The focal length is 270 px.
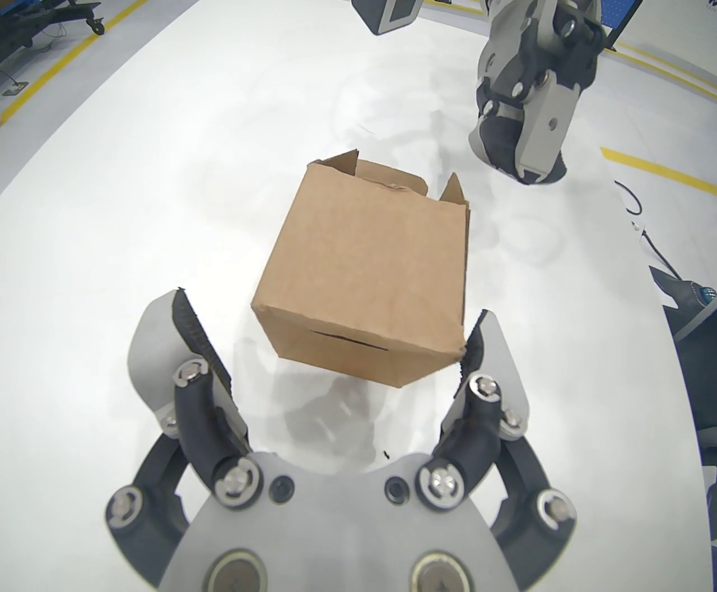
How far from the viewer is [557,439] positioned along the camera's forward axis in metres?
0.169

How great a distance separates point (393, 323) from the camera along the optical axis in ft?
0.330

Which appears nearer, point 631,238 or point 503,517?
point 503,517

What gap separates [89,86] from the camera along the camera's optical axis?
1247 millimetres

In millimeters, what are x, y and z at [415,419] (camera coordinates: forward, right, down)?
(165, 45, 73)

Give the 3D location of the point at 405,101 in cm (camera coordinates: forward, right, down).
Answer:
(30.7, 7.4, -23.5)

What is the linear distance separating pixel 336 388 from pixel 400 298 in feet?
0.287

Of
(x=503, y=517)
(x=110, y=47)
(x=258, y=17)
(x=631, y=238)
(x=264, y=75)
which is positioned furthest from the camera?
(x=110, y=47)

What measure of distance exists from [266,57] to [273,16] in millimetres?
129

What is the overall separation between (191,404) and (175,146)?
0.266 metres

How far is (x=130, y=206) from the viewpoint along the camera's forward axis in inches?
8.14

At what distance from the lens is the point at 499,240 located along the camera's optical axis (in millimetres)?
235

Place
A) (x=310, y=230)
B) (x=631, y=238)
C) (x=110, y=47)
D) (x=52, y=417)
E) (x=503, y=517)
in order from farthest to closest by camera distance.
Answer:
(x=110, y=47) → (x=631, y=238) → (x=52, y=417) → (x=310, y=230) → (x=503, y=517)

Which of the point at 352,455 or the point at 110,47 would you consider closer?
the point at 352,455

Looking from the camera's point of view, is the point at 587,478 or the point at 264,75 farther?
the point at 264,75

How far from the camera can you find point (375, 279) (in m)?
0.109

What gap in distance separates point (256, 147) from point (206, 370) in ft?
0.789

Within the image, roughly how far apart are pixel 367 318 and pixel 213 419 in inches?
2.31

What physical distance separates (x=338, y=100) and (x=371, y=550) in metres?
0.365

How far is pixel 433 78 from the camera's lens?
33.8 cm

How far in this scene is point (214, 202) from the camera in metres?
0.217

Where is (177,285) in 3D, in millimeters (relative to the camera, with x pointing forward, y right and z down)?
(184, -115, -11)

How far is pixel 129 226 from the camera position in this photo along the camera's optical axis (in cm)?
19.9
